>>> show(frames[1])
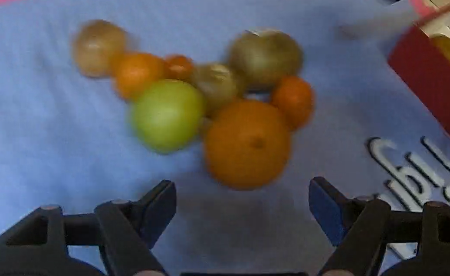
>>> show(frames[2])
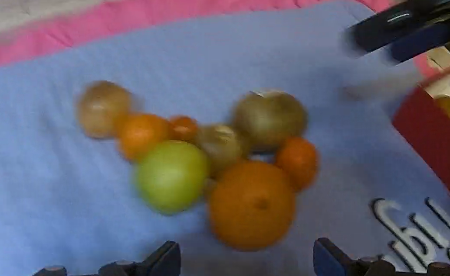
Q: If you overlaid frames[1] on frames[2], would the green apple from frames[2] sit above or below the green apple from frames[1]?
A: below
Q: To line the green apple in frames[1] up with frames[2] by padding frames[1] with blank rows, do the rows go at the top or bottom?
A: top
